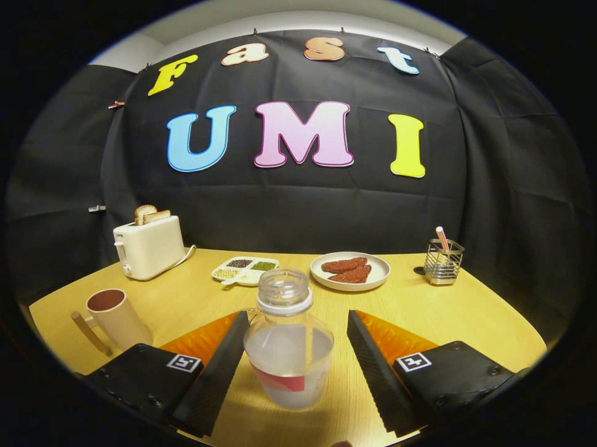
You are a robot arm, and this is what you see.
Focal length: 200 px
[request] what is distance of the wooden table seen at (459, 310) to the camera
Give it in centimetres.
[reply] Around 25.8 cm.
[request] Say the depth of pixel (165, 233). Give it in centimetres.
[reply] Around 48.6 cm.
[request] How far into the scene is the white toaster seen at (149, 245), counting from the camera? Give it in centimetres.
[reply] Around 42.5 cm.
